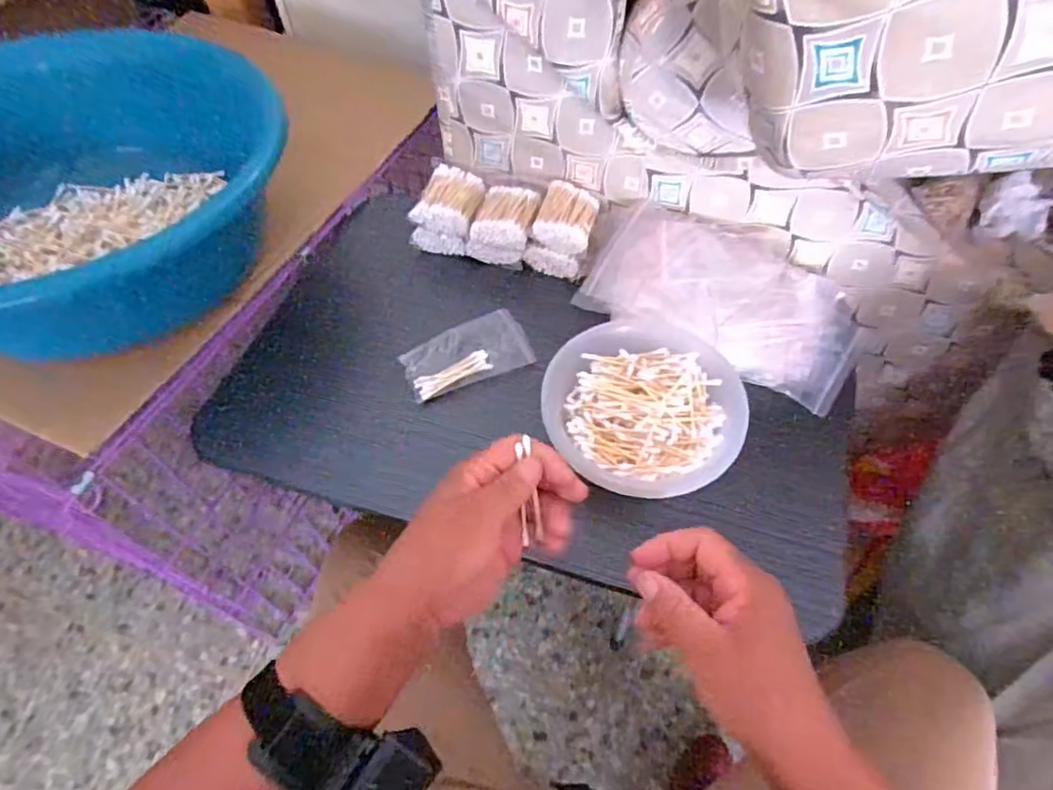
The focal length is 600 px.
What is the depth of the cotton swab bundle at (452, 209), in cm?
67.0
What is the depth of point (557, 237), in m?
0.621
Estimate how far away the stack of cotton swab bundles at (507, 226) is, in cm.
65.3
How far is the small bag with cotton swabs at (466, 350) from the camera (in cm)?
59.5
